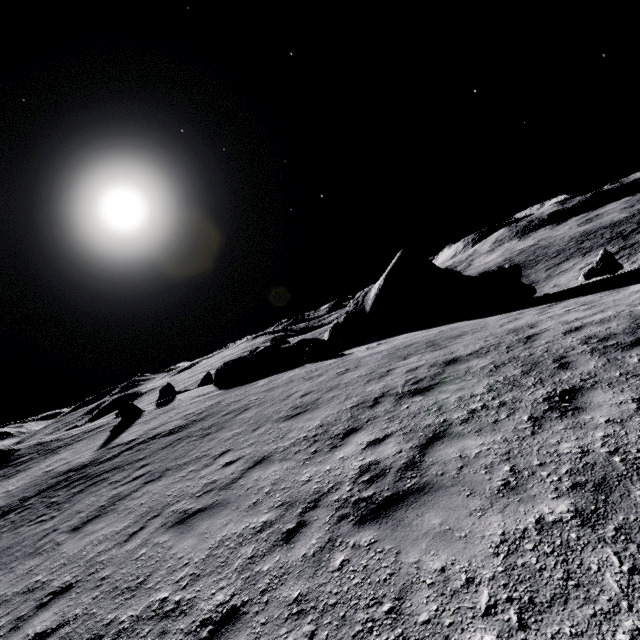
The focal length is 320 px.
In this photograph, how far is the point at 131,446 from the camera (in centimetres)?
1499

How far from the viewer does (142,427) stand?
1850 cm

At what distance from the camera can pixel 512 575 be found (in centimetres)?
281

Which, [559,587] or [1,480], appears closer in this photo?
[559,587]

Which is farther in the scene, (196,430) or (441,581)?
(196,430)

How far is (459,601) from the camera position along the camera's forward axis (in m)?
2.78

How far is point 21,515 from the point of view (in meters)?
11.1

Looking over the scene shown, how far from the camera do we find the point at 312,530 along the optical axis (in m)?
4.44

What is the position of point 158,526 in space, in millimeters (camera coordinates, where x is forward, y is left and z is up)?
(6383, 3221, -4119)

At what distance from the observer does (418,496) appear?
4254 millimetres

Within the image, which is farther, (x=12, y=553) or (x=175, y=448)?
(x=175, y=448)

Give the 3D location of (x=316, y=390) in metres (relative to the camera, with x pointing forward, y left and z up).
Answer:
(11.78, 0.13, -2.60)

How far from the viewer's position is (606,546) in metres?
2.73

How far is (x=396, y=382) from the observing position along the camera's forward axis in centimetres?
927

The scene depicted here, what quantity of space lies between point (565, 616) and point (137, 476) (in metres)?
11.3

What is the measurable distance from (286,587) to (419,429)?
11.2ft

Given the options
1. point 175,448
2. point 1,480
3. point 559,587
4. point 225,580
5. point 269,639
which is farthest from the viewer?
point 1,480

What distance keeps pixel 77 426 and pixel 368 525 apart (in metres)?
68.1

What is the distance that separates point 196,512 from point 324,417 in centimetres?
367

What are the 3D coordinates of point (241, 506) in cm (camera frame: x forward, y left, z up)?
(584, 143, -340)

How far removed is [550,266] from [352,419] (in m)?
55.3

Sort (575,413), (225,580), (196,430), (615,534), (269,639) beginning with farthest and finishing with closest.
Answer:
(196,430) > (575,413) > (225,580) > (269,639) > (615,534)

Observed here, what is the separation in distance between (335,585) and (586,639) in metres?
2.18
